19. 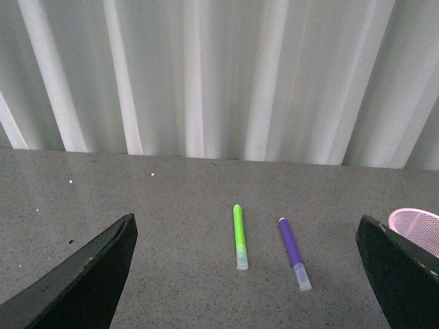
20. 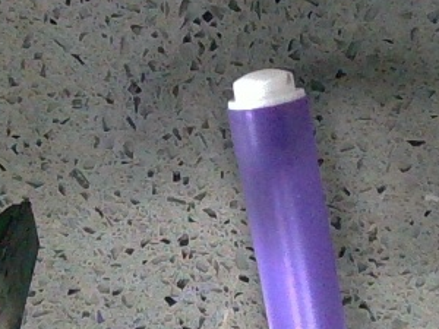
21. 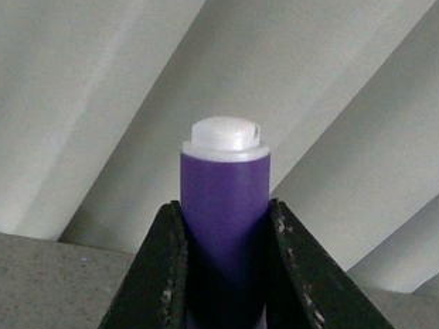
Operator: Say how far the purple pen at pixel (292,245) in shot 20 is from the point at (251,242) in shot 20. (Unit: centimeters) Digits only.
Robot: 1.4
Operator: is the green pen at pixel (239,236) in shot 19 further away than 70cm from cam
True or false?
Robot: False.
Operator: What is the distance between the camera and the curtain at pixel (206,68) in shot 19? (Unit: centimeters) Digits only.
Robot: 55.0
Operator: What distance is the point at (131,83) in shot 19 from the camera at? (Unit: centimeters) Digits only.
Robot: 56.6
